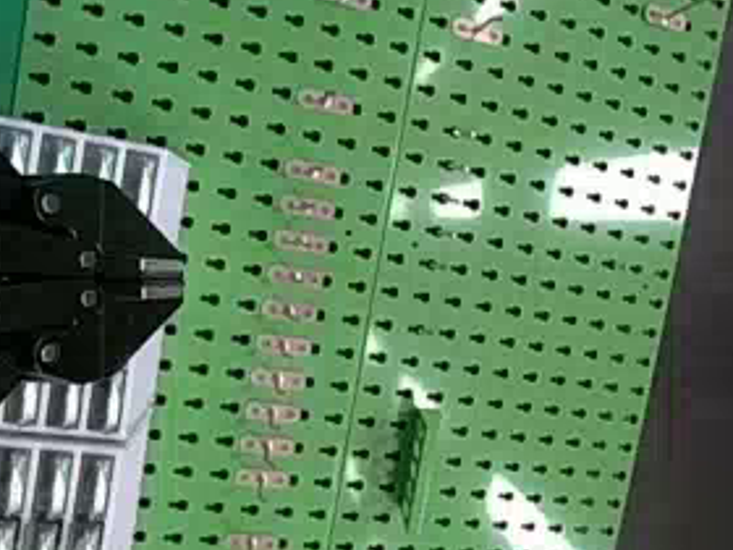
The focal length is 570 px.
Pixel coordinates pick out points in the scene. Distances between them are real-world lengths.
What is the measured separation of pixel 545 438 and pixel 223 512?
51.4cm

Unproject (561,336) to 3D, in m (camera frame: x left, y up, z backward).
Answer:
(-0.314, -0.099, -0.887)

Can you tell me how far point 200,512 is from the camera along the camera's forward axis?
829mm

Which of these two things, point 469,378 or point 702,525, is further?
point 702,525

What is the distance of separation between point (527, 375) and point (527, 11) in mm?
562

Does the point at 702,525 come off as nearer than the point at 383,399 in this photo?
No

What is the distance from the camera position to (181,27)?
77.3 centimetres

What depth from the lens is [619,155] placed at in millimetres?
872

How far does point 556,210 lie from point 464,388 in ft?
1.026

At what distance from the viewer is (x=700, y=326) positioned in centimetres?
99.8

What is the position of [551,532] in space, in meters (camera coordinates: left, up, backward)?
(-0.308, -0.430, -0.917)

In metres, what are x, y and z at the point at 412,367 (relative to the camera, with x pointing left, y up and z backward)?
(-0.071, -0.141, -0.859)

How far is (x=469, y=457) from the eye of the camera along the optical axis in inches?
34.74

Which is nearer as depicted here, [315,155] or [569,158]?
[315,155]

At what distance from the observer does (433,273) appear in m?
0.846

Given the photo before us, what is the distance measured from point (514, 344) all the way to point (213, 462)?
18.97 inches

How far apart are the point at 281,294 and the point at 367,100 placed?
0.302 meters

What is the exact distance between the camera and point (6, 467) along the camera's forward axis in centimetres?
63.6

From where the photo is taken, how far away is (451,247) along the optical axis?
0.846 meters

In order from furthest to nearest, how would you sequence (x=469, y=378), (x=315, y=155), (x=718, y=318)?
(x=718, y=318), (x=469, y=378), (x=315, y=155)

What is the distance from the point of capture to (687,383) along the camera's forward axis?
1.009 m

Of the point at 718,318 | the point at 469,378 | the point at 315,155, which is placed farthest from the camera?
the point at 718,318

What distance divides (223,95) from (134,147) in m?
0.195
